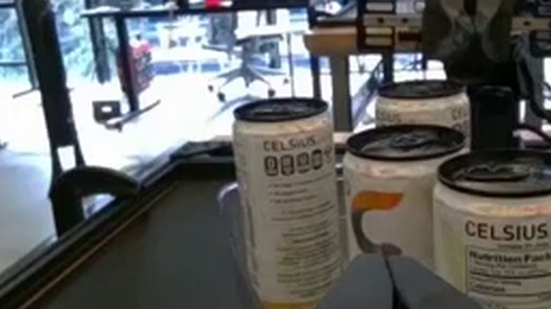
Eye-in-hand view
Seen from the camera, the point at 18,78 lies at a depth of 177.6 inches.
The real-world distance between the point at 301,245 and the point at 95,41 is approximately 160.4 inches.
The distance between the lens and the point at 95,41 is 168.0 inches.
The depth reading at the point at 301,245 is 16.2 inches.
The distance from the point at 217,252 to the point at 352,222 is 11.7 inches.
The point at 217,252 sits 24.5 inches from the camera.
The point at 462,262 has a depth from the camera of 11.2 inches.
